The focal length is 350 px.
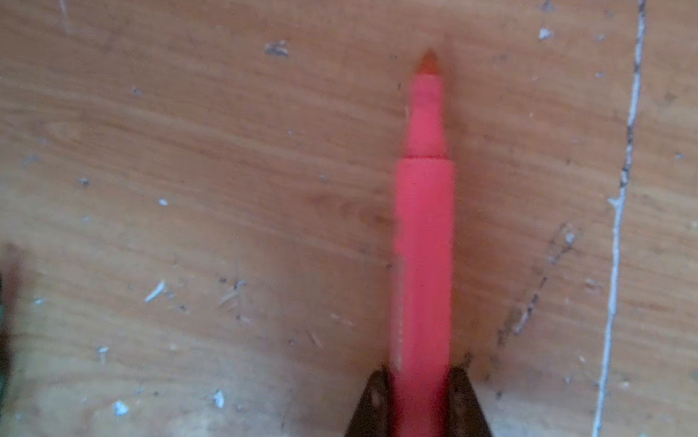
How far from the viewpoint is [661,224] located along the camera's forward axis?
85 mm

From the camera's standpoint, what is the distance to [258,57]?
99 millimetres

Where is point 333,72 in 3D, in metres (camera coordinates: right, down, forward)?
(-0.004, -0.038, 0.096)

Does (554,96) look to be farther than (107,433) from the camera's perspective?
No

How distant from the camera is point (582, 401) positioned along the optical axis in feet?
0.305

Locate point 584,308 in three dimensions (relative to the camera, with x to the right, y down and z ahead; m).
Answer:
(0.067, 0.024, 0.091)

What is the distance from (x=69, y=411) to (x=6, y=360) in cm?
2.1

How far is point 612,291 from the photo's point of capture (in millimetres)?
89

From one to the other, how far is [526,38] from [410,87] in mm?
35

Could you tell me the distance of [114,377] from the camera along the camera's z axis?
11.3 cm

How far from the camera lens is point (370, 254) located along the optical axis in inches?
3.89

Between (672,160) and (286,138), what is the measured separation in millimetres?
108

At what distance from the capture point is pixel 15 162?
0.366 ft

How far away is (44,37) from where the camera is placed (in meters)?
0.107

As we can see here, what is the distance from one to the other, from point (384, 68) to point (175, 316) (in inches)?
3.39

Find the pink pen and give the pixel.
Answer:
(423, 240)

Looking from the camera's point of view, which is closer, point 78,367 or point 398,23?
point 398,23
